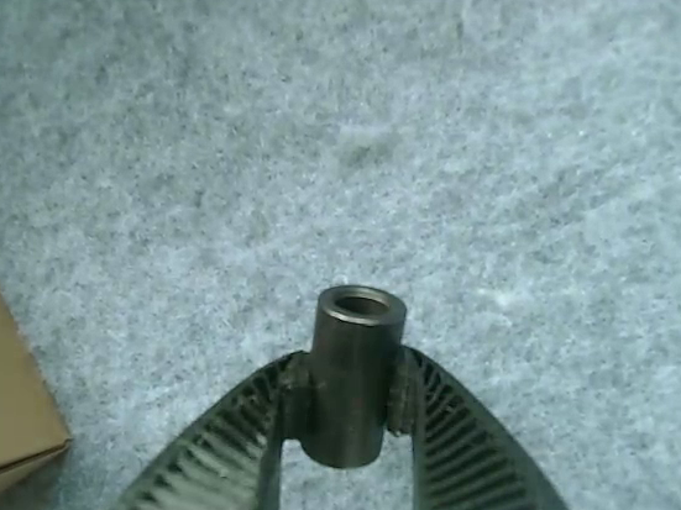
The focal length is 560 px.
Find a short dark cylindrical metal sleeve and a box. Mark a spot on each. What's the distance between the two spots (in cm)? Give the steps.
Short dark cylindrical metal sleeve: at (360, 321), depth ≈ 10.3 cm
Box: at (19, 426), depth ≈ 15.7 cm
Offset in the image plane ≈ 10.5 cm
Depth offset = 15.7 - 10.3 = 5.4 cm
Distance = sqrt(offset in the image plane^2 + depth offset^2) = sqrt(10.5^2 + 5.4^2) = 11.8 cm
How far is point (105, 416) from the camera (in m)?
0.170
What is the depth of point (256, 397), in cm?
10.4
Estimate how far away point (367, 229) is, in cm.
15.6
